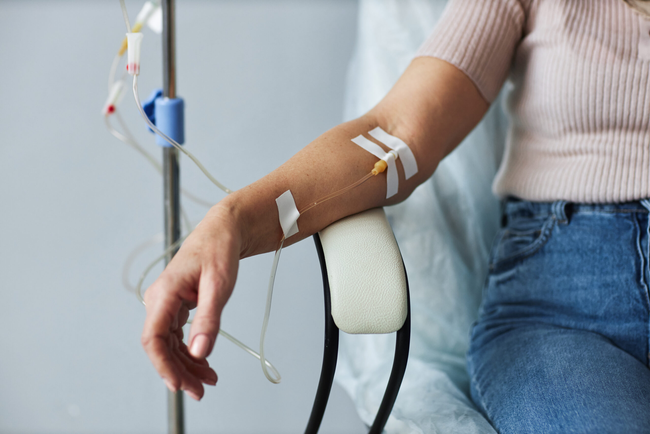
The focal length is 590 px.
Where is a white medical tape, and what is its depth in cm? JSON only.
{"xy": [386, 158], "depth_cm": 66.4}
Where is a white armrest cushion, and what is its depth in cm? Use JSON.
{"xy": [365, 273], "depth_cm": 58.1}
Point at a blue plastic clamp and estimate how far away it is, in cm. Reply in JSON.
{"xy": [166, 116], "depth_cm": 73.9}
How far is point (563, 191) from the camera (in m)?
0.744
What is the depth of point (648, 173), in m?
0.714
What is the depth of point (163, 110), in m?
0.737
